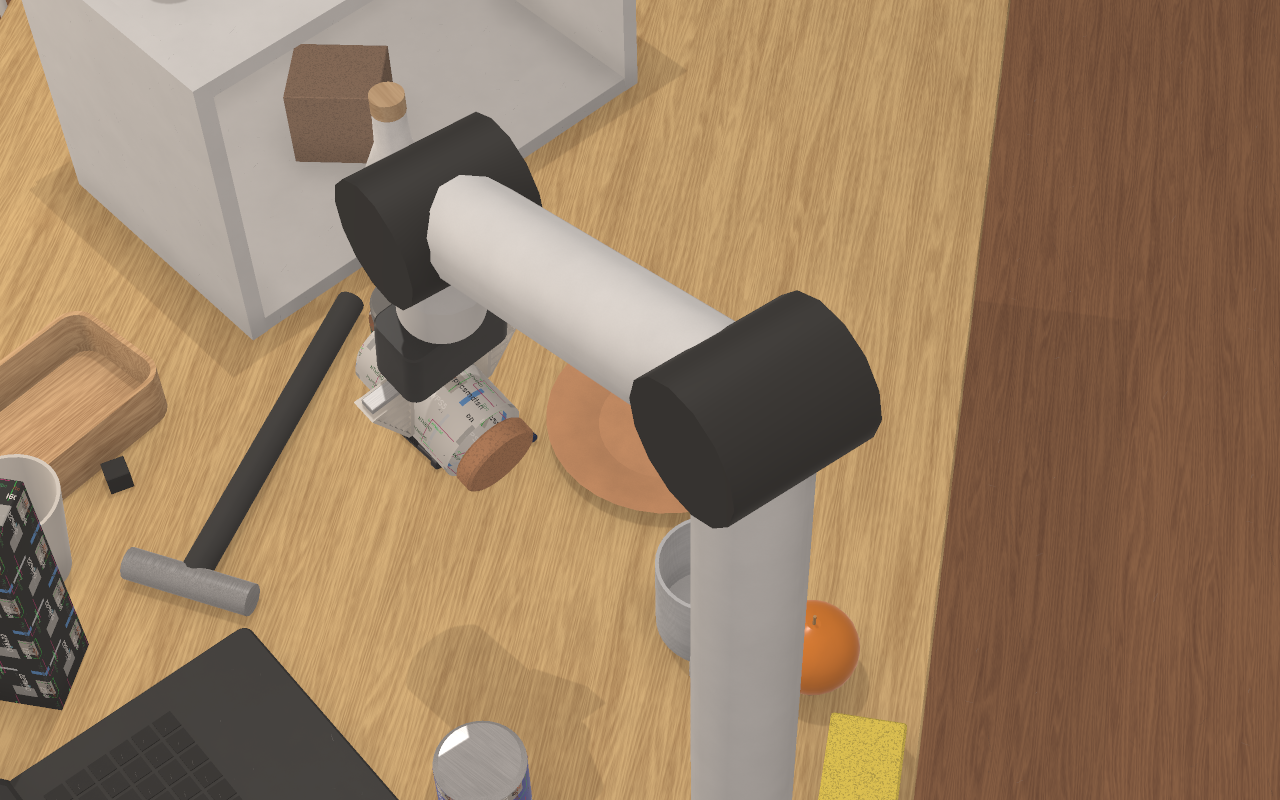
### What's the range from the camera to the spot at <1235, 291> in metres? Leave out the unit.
2.90

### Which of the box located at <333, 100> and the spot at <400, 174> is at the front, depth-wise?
spot at <400, 174>

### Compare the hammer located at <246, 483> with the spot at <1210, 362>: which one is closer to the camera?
hammer located at <246, 483>

